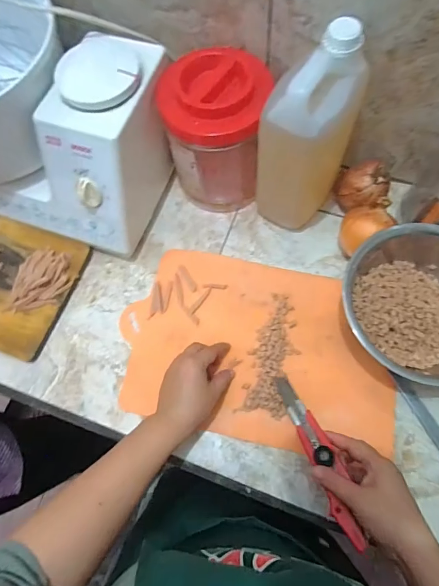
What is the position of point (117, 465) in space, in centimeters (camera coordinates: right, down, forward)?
(-9.9, 16.7, 36.4)

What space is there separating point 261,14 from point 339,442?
496 millimetres

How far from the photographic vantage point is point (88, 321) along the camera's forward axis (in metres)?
0.541

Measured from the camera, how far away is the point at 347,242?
1.661ft

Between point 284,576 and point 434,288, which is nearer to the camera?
point 284,576

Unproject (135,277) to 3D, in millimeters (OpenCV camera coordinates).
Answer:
(-125, -23, 562)

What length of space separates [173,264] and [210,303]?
0.270ft

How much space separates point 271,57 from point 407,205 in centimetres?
26.6

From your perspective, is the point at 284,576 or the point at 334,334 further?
the point at 334,334

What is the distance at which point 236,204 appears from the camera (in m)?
0.589

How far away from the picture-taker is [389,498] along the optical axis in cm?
34.9

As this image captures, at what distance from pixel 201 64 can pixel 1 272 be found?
15.95 inches

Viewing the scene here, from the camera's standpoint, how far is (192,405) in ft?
1.384

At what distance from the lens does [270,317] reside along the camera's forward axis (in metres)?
0.523

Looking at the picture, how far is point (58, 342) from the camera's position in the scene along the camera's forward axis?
0.533 m

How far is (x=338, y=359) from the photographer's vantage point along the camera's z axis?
487mm

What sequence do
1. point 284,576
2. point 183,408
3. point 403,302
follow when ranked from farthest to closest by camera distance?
1. point 403,302
2. point 183,408
3. point 284,576

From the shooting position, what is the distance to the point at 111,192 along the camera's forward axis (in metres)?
0.476

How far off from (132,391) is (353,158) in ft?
1.531

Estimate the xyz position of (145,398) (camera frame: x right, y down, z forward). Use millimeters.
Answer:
(-99, 141, 500)

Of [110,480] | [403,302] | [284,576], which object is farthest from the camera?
[403,302]

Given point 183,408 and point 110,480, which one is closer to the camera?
point 110,480

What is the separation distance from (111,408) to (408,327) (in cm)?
39.4
